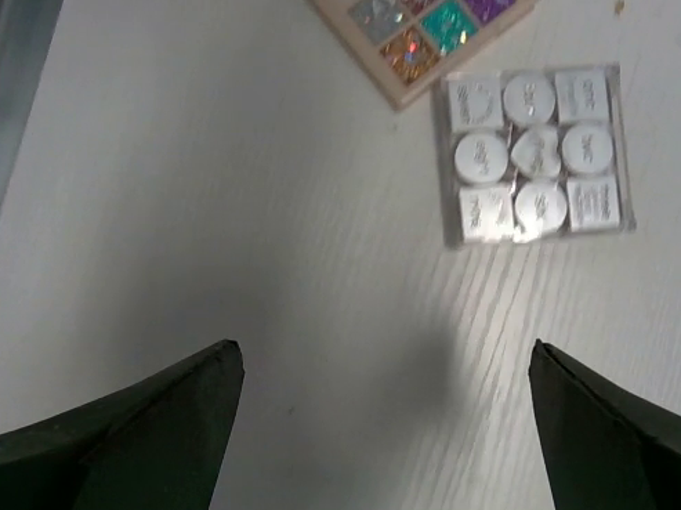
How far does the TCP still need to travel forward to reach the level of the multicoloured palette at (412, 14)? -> Around 13.2 cm forward.
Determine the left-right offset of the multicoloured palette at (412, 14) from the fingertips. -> Looks like 0.7 cm right.
